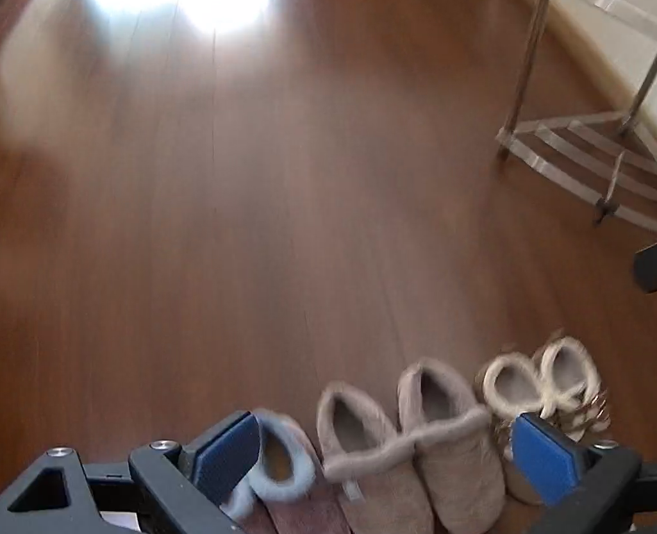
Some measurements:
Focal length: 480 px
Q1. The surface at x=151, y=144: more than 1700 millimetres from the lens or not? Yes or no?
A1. no

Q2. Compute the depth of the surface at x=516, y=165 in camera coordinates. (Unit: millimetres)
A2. 989 millimetres

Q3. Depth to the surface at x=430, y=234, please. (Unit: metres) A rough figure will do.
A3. 0.92 metres

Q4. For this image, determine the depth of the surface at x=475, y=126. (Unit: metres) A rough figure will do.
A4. 1.05 metres

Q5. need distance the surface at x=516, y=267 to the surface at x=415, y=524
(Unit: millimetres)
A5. 518 millimetres

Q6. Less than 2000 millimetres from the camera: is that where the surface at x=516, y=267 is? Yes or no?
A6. yes

